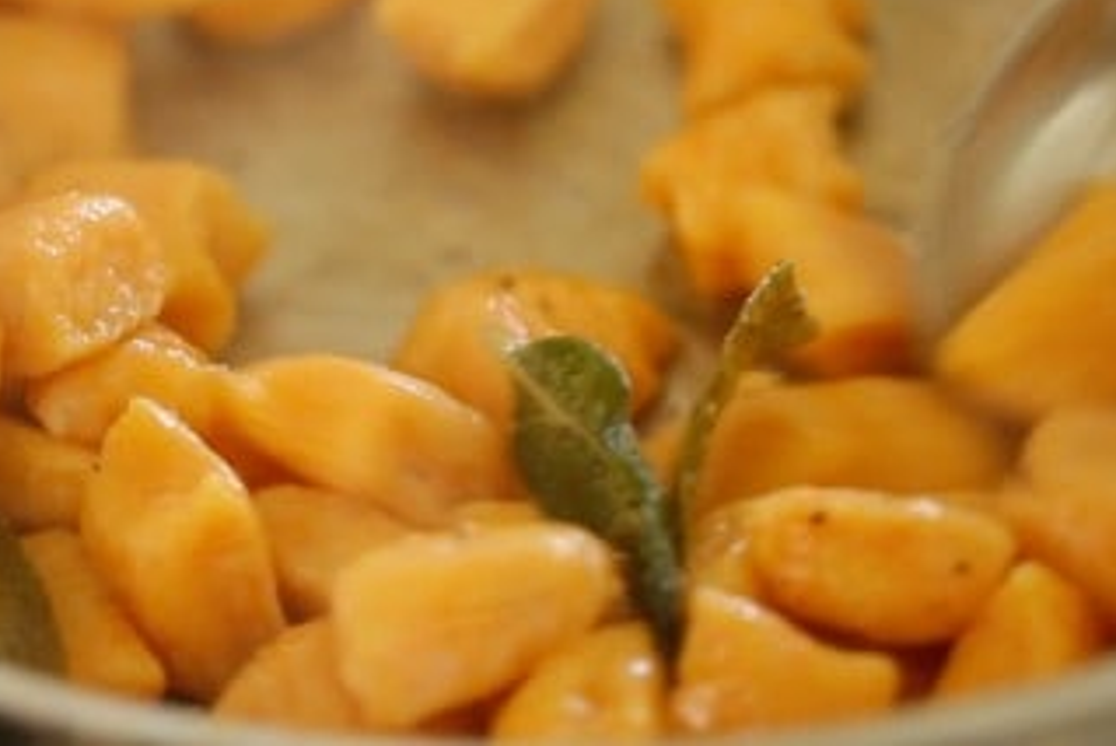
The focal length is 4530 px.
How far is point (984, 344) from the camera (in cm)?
46.1
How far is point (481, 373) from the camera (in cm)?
46.6
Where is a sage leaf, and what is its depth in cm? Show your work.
Location: (596, 467)
Edge pixels: (533, 341), (680, 639)
Span in the image = √((680 - 533)² + (639 - 341)²) = 332 px
Physical span ≈ 3.2 cm
Depth = focal length × physical span / span in the image = 4530 × 3.2 / 332 = 43.7 cm
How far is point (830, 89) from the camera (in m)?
0.515
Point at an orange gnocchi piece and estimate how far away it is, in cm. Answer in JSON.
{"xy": [1079, 309], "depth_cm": 46.0}
